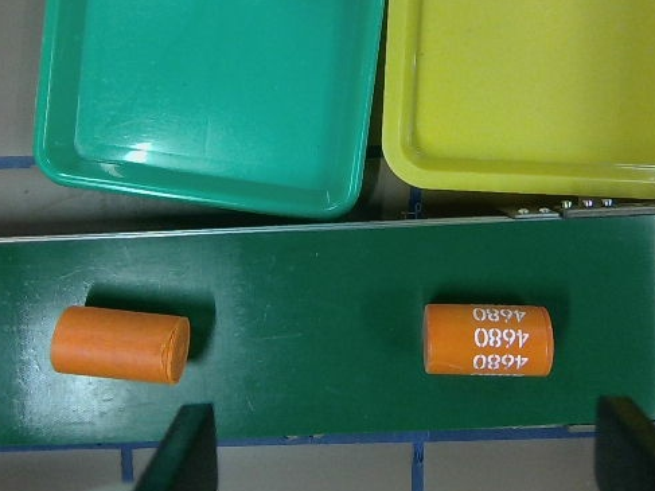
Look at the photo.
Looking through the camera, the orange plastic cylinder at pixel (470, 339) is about 41.4 centimeters away.
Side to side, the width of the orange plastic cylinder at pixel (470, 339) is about 4.5 centimeters.
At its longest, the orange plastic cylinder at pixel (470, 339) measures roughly 8.5 centimeters.
